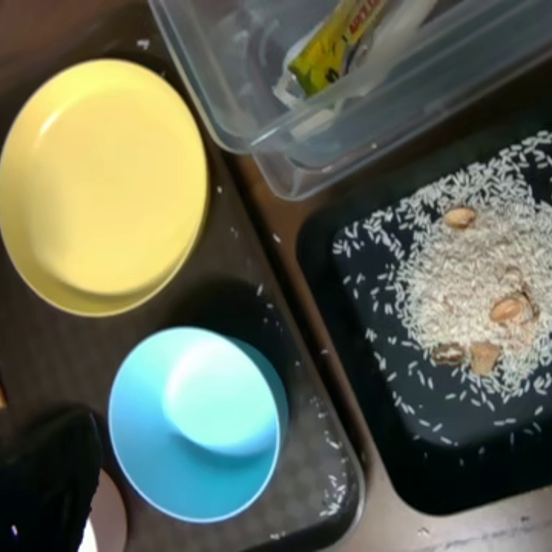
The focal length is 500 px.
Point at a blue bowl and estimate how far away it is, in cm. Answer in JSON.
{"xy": [200, 413], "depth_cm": 35.2}
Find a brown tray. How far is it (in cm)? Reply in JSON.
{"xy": [60, 351], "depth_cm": 39.0}
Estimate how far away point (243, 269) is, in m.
0.345
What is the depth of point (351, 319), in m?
0.320
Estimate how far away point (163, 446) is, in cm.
34.4
